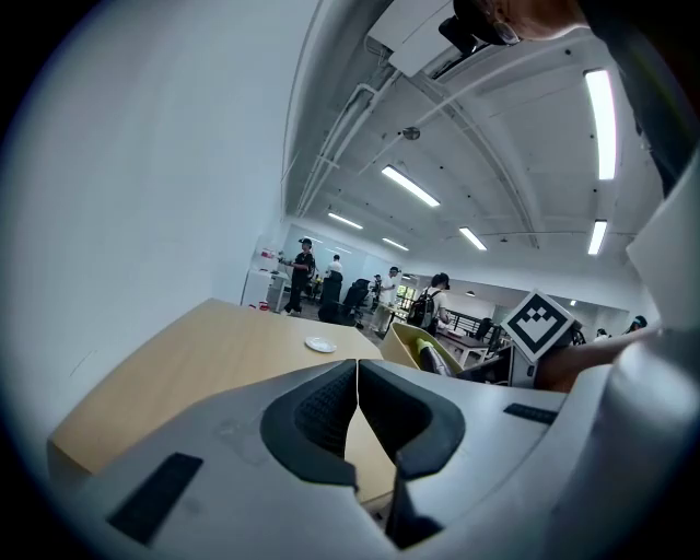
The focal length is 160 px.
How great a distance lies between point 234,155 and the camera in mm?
537

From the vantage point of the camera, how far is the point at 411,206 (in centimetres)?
406.7

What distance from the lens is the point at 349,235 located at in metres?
5.022

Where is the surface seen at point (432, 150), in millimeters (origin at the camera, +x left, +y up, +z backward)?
(-1316, 2100, -2123)

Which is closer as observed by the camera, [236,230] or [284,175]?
[236,230]

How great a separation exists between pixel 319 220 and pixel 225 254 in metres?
4.235

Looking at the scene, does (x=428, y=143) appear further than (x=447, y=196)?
No

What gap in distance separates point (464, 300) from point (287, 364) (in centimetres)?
578.8

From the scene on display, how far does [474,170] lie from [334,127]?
2.355 meters

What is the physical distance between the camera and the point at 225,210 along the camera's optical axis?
2.298ft

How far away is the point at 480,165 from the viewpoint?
193.8 cm

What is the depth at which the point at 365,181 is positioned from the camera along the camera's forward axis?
143.37 inches

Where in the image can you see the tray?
(407, 348)

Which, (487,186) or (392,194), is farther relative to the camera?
(392,194)

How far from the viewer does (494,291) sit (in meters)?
4.065

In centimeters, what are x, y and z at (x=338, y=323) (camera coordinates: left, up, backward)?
(19.4, -65.4, -239.4)

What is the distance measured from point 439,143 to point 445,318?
2.609m

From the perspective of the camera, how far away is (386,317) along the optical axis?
3769 millimetres
